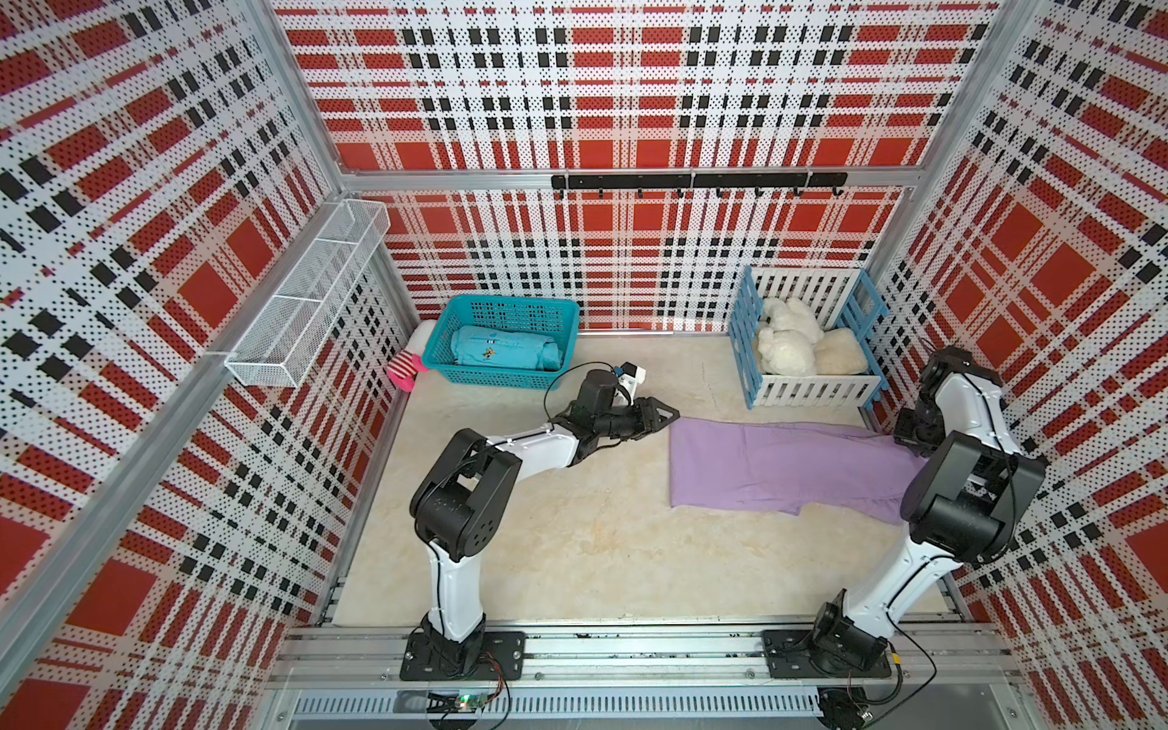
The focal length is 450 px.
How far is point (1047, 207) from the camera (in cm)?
68.0
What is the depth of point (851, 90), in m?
0.808
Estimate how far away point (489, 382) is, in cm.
110.3
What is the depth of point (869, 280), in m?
1.082
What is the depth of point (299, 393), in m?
0.815
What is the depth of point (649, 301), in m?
1.224
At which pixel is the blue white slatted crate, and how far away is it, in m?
(848, 298), 1.152 m
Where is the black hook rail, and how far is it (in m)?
(799, 180), 0.904 m
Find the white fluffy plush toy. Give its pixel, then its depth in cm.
(791, 332), 101.8 cm
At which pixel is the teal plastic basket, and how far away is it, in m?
(513, 342), 1.097 m
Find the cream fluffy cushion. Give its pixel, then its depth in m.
(839, 352), 1.076 m
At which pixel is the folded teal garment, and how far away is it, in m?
(514, 347), 1.094 m
